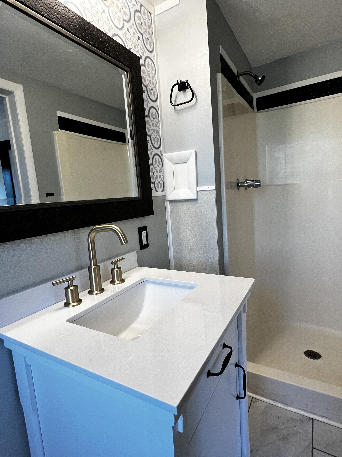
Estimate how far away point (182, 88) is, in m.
1.174
